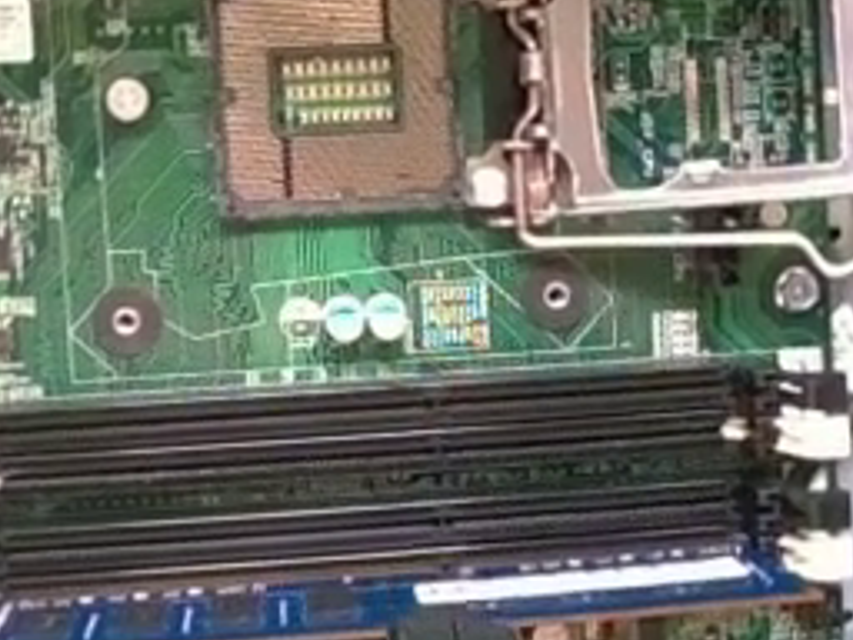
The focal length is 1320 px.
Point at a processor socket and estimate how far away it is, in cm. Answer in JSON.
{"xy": [334, 91], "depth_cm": 22.8}
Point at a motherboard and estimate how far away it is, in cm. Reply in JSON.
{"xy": [98, 208], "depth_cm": 22.8}
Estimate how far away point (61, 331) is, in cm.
22.8
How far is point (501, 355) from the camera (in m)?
0.23
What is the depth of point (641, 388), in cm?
23.0
